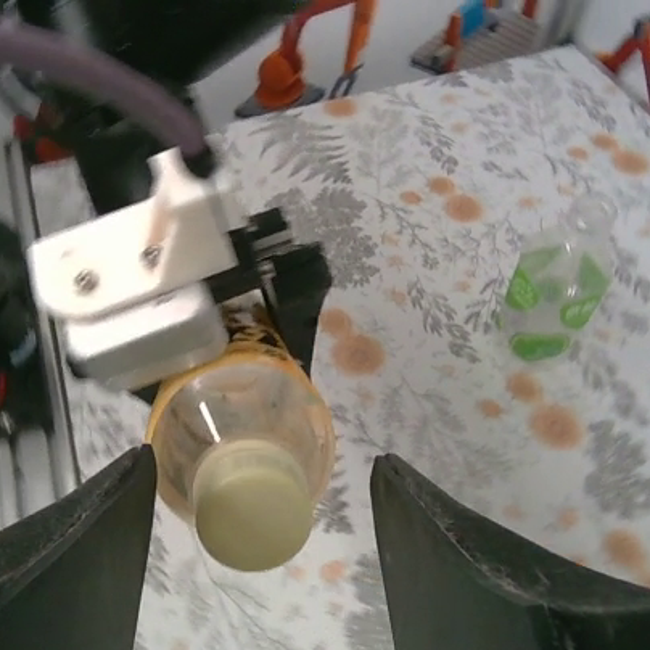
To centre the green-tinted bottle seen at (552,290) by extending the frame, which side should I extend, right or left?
right
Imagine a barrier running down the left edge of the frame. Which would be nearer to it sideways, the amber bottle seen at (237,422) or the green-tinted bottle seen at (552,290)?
the amber bottle
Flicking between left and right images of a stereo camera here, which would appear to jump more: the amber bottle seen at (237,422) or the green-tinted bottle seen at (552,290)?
the amber bottle
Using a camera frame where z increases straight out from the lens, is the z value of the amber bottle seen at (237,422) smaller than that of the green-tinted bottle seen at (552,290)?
yes
